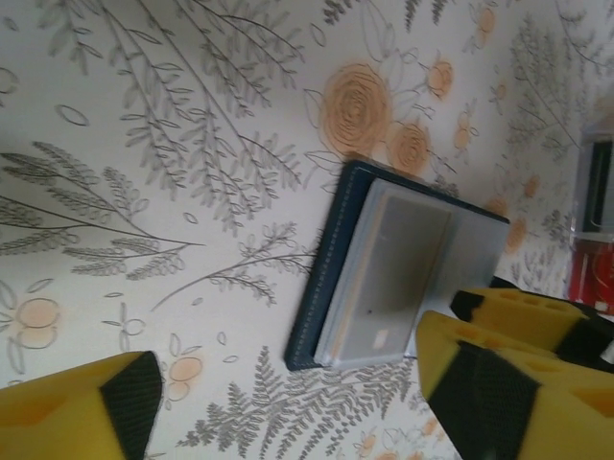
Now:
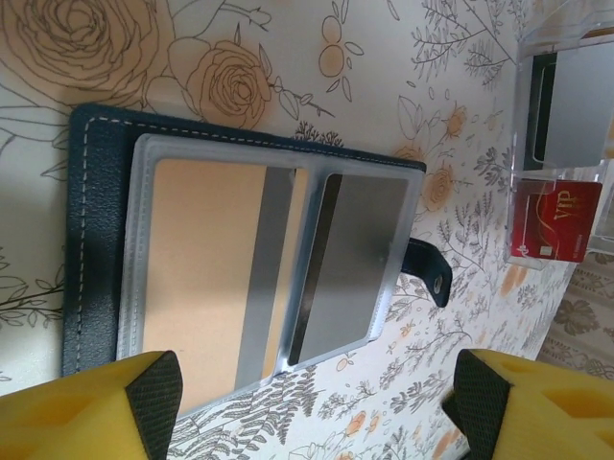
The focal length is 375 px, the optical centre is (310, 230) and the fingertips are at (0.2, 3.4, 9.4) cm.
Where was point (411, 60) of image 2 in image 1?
[506, 141]
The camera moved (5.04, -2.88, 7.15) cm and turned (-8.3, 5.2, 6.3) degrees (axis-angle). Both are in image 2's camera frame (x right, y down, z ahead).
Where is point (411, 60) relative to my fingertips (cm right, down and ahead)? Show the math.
Same point in image 1: (506, 141)
Lens distortion: small
Without the rotation = (506, 141) rotated by (8.3, -5.2, -6.3) degrees = (459, 67)
Parallax in x = 459 − 411 = 48 px
Pixels from centre = 459 − 310 = 149 px
Depth = (focal length × move right − pixels from centre × move ahead) / parallax = (375 × 5.04 − 149 × 7.15) / 48 = (1890 − 1065.35) / 48 = 824.65 / 48 = 17.2 cm
Right of the camera = (x − centre x) × depth / focal length = (411 − 310) × 17.2 / 375 = 4.6 cm
Down from the camera = (y − centre y) × depth / focal length = (60 − 230) × 17.2 / 375 = -7.8 cm
Offset = (right, down, depth) − fingertips = (4.6, -7.8, 17.2) − (0.2, 3.4, 9.4) = (4.4, -11.2, 7.8) cm
Is that point where the fingertips would close? no
